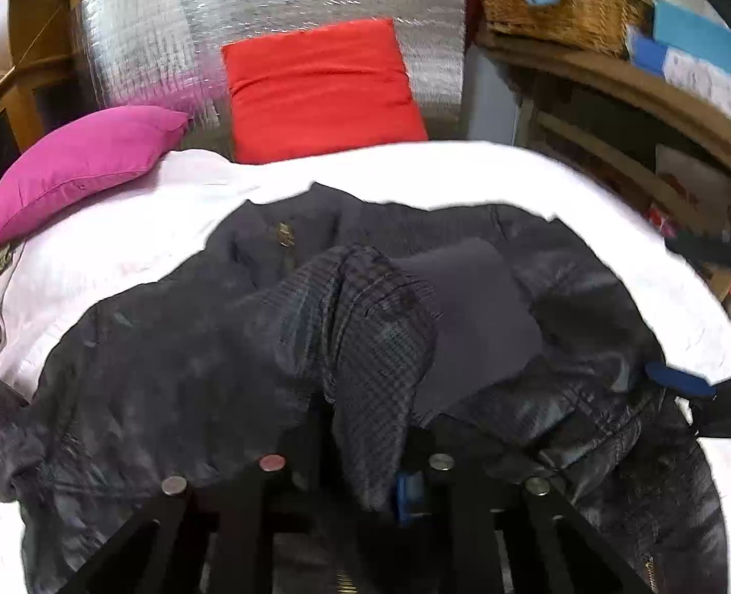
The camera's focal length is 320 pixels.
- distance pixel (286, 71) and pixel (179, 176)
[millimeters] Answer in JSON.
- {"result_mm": 359}
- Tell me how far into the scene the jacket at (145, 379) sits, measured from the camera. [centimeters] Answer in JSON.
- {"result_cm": 16.9}
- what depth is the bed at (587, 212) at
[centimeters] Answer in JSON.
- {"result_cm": 34.5}
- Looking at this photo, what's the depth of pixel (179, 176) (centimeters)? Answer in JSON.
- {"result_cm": 33.9}
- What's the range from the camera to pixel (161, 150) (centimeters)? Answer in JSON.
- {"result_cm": 34.9}
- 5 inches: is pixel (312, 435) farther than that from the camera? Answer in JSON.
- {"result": false}
